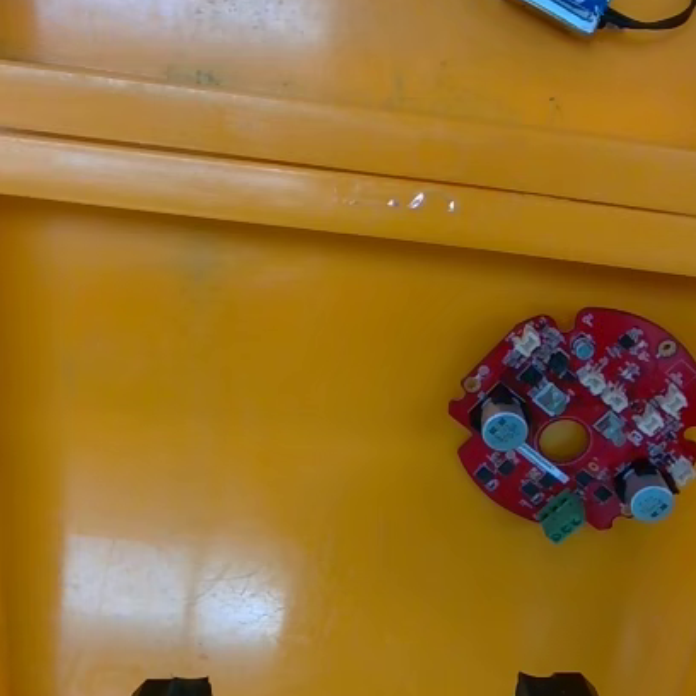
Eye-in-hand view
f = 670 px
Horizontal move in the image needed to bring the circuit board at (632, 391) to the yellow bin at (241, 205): left.
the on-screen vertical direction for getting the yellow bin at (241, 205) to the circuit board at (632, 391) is down
